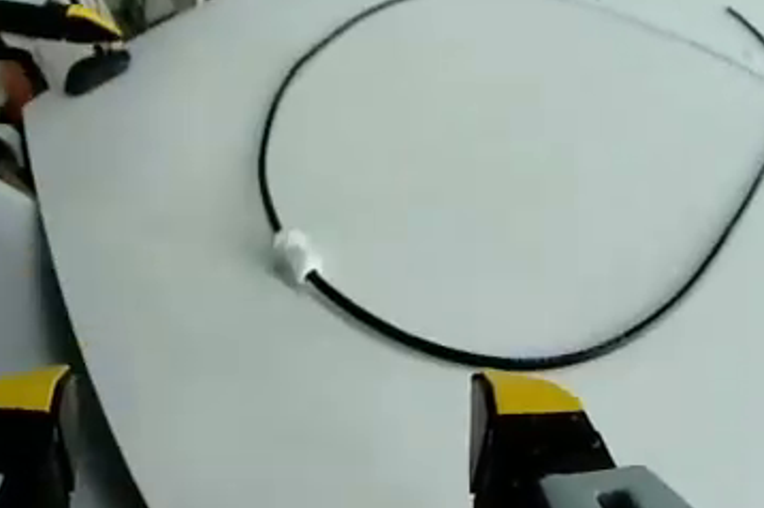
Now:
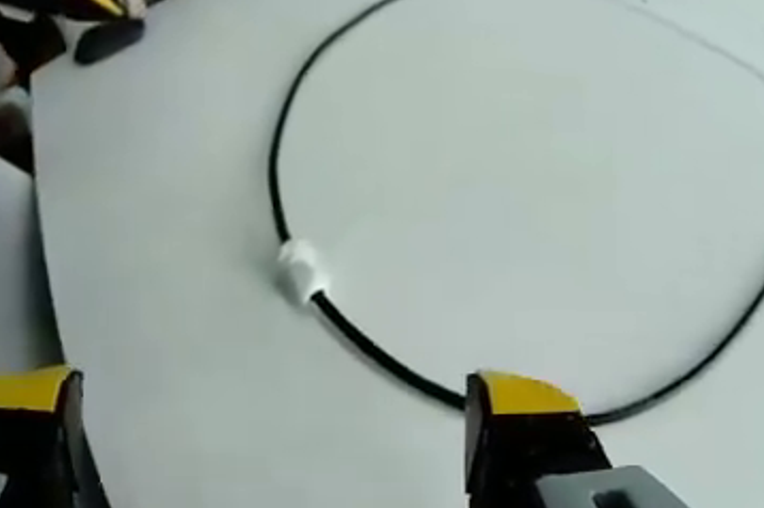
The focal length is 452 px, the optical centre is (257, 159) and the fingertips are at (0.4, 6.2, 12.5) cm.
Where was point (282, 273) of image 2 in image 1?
[279, 259]
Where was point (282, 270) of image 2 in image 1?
[278, 256]
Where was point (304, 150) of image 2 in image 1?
[290, 153]
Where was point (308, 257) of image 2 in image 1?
[300, 242]
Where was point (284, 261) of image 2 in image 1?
[279, 248]
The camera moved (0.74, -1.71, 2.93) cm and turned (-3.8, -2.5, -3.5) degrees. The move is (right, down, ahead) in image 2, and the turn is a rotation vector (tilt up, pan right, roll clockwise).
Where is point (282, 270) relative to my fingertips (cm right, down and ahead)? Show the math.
Same point in image 1: (278, 256)
Lens distortion: small
Without the rotation = (278, 256) rotated by (3.8, 2.5, 3.5) degrees = (292, 227)
Parallax in y = 227 − 270 = -43 px
Pixels from centre = 227 − 159 = 68 px
Depth = (focal length × move down − pixels from centre × move ahead) ÷ parallax = (452 × (-1.71) − 68 × 2.93) ÷ (-43) = (-772.92 − 199.24) ÷ (-43) = -972.16 ÷ (-43) = 22.6 cm
Right of the camera ≈ 1.3 cm
Down from the camera ≈ 5.7 cm
Offset = (right, down, depth) − fingertips = (1.3, 5.7, 22.6) − (0.4, 6.2, 12.5) = (0.9, -0.5, 10.1) cm
If I closed now, would that point be between the fingertips? no
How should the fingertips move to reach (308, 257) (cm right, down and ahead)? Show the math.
Same point in image 1: (300, 242)
Lens distortion: small
Without the rotation = (300, 242) rotated by (3.8, 2.5, 3.5) degrees = (315, 215)
Parallax in y = 215 − 257 = -42 px
Pixels from centre = 215 − 159 = 56 px
Depth = (focal length × move down − pixels from centre × move ahead) ÷ parallax = (452 × (-1.71) − 56 × 2.93) ÷ (-42) = (-772.92 − 164.08) ÷ (-42) = -937 ÷ (-42) = 22.3 cm
Right of the camera = (x − centre x) × depth ÷ focal length = (308 − 257) × 22.3 ÷ 452 = 2.5 cm
Down from the camera = (y − centre y) × depth ÷ focal length = (257 − 159) × 22.3 ÷ 452 = 4.8 cm
Offset = (right, down, depth) − fingertips = (2.5, 4.8, 22.3) − (0.4, 6.2, 12.5) = (2.1, -1.4, 9.8) cm
If I closed now, would that point be between the fingertips? no
